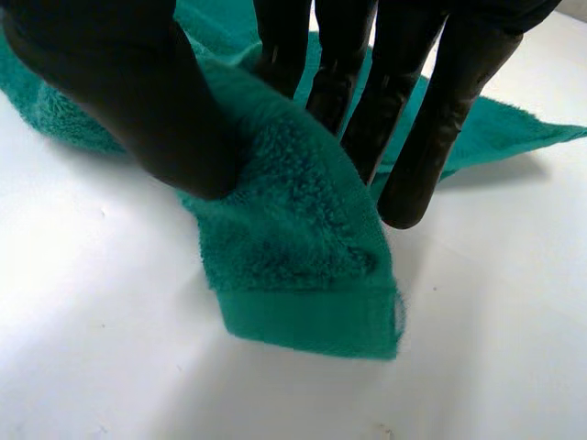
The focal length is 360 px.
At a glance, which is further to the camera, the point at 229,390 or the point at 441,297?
the point at 441,297

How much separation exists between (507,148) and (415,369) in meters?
0.169

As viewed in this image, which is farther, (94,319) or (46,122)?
(46,122)

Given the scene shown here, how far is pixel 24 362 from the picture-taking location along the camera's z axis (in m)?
0.135

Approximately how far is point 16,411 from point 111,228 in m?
0.081

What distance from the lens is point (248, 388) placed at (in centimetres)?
14.4

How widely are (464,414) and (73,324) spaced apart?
168mm

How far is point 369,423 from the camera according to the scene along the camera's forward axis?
0.144 metres

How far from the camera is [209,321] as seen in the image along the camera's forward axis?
158 millimetres

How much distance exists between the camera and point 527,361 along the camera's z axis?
17.3 cm

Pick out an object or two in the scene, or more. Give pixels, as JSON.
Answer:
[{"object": "green towel", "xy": [293, 248]}]

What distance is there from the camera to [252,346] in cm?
15.4

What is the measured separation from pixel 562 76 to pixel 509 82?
8.7 centimetres

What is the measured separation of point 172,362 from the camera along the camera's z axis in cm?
14.5

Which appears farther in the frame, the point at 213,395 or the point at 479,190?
the point at 479,190

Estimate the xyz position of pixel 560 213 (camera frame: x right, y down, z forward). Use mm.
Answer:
(184, -3, 244)

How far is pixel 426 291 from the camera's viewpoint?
0.187 m

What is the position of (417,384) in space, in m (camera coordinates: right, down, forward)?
(0.056, 0.073, 0.157)
